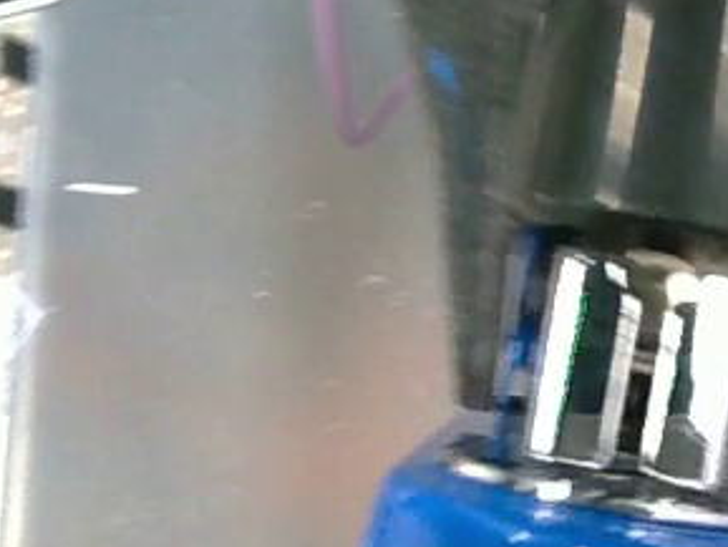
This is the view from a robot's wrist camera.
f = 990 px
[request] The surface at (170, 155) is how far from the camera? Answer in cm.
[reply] 68.5
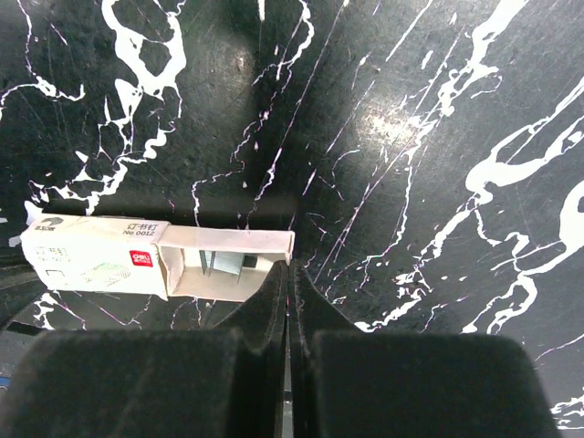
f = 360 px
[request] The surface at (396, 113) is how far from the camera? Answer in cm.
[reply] 11.9
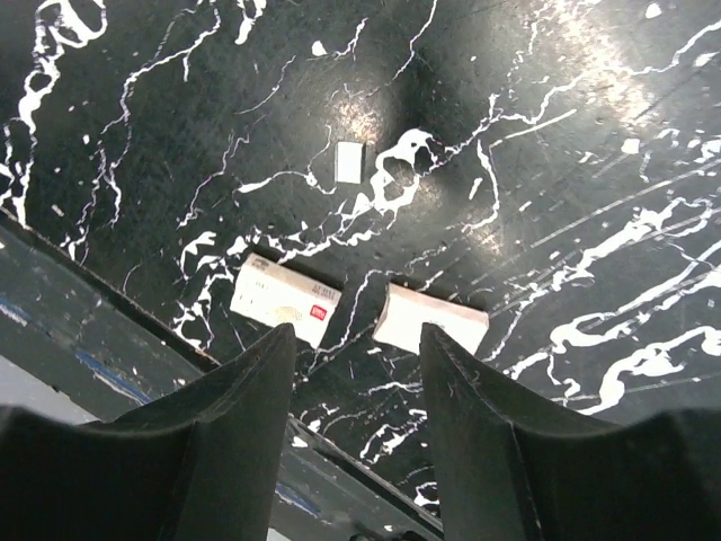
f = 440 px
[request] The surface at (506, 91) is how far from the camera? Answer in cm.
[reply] 18.0
